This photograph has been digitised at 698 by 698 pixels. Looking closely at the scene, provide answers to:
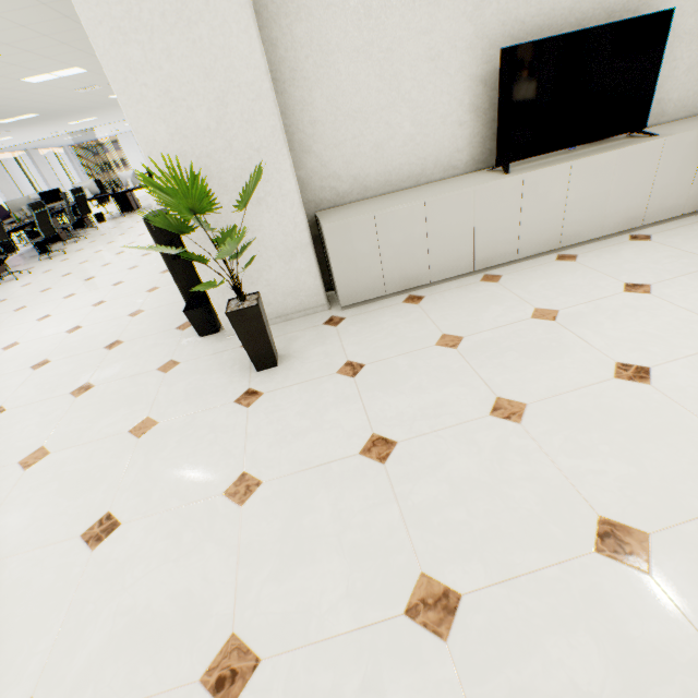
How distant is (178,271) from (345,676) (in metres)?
3.19

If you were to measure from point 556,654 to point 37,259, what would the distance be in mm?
11599

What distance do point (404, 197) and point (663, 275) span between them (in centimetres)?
213

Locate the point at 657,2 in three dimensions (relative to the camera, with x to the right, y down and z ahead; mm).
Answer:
(2559, -2876, 2898)

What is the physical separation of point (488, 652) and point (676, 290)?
2.75 meters

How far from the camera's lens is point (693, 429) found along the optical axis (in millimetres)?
1630

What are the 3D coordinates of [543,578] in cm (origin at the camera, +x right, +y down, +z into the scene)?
(71, 84, 127)

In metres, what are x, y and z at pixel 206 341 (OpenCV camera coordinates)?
(-1.34, -0.07, 3.29)

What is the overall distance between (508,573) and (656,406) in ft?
3.93

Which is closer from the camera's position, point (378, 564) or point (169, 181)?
point (378, 564)

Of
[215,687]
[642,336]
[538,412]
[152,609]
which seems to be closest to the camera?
[215,687]

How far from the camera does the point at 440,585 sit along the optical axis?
132 cm

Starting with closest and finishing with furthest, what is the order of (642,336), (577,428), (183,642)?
(183,642), (577,428), (642,336)

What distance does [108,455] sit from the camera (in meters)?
2.26

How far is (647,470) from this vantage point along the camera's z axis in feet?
4.97

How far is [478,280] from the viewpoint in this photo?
3.23m

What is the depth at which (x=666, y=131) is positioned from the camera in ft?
10.3

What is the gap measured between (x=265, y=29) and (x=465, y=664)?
3731 millimetres

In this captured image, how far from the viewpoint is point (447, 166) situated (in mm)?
3254

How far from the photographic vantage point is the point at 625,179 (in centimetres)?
311

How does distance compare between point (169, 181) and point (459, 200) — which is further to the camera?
point (459, 200)

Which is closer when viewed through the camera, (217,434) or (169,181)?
(169,181)

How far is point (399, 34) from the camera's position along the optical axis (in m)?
2.68
